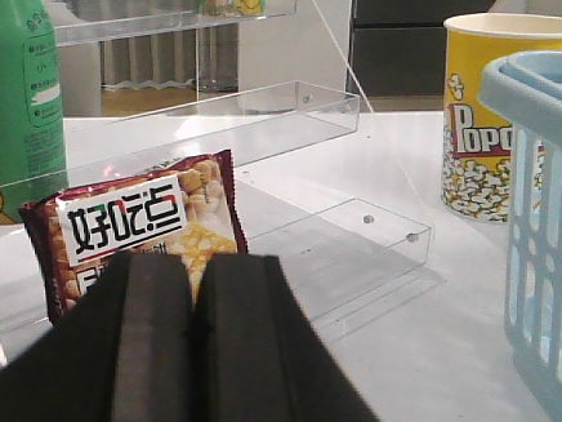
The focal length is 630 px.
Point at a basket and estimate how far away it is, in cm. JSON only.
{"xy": [557, 198], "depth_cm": 32.8}
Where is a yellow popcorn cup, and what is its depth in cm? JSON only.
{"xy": [499, 111], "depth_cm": 33.6}
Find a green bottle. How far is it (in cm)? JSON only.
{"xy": [4, 67], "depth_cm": 35.1}
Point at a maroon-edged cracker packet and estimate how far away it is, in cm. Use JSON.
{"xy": [138, 229], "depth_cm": 37.2}
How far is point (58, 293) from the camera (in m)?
0.35
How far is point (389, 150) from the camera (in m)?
0.78
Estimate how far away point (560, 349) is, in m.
0.34
